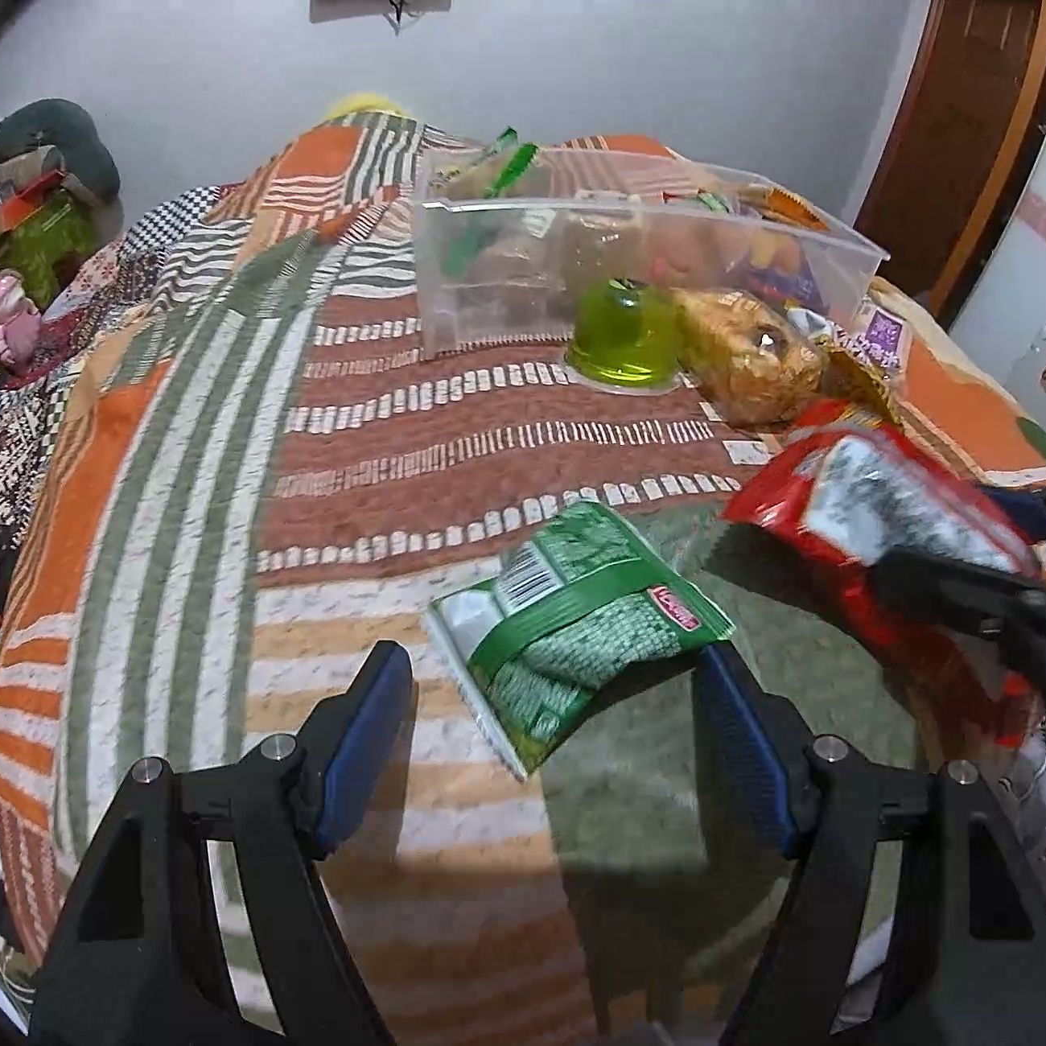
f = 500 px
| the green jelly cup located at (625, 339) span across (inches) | 1.8 |
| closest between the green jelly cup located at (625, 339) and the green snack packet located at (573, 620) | green snack packet |
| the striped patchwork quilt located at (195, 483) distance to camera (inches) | 6.5 |
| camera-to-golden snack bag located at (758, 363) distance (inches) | 6.8 |
